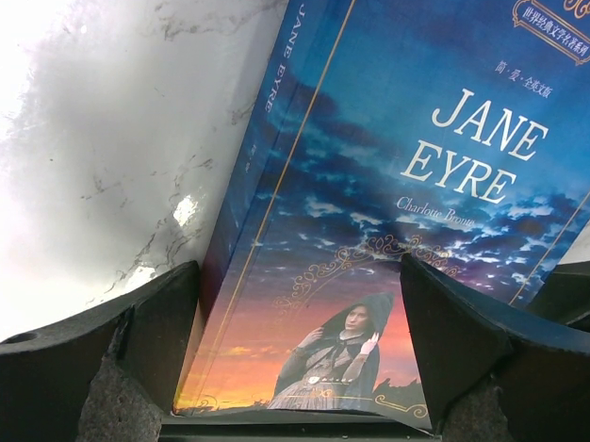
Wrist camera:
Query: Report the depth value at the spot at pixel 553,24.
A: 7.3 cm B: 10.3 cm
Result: B
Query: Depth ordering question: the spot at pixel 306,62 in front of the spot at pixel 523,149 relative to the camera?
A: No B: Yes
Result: B
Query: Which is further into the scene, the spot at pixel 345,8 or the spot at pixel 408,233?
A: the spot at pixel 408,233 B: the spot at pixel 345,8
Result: A
